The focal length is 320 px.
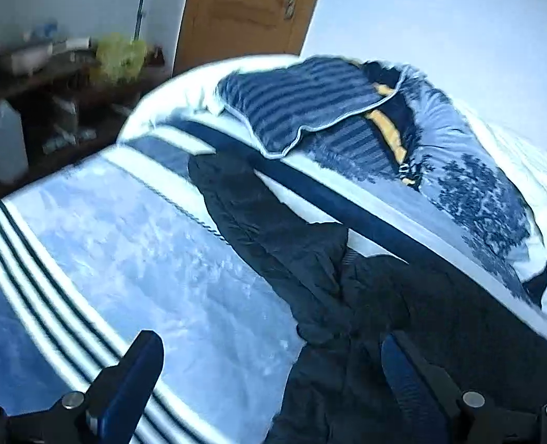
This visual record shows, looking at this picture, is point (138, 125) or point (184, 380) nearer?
point (184, 380)

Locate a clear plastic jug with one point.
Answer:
(2, 139)

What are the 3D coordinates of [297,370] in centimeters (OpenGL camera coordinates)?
(3.1, -18.7, -37.2)

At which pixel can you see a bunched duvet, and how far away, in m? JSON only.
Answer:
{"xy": [477, 162], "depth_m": 0.787}

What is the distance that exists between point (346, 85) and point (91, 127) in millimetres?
1281

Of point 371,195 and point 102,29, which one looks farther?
point 102,29

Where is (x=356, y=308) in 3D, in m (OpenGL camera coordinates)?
(0.121, -0.125, -0.441)

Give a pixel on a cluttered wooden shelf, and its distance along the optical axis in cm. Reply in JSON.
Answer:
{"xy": [24, 83], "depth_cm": 91.4}

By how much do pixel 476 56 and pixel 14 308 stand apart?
2.140 m

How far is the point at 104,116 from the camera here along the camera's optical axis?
1.457m

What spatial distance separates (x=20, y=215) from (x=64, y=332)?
264mm

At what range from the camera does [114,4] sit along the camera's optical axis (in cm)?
144.7

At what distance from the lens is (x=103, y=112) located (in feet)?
4.757

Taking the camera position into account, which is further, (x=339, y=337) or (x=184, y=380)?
(x=339, y=337)

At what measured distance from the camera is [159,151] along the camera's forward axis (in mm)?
718

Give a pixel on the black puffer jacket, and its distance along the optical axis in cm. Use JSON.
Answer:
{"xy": [321, 265], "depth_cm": 46.3}

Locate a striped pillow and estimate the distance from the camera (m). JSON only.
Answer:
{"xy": [300, 99], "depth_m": 0.834}

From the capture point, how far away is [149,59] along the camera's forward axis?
6.725 feet

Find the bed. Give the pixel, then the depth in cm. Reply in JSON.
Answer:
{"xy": [113, 244], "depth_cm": 45.3}

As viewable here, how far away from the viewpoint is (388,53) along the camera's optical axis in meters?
1.628

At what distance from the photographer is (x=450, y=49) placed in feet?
4.730

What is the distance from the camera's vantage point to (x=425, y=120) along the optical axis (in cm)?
86.6

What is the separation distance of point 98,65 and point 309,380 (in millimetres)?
1536
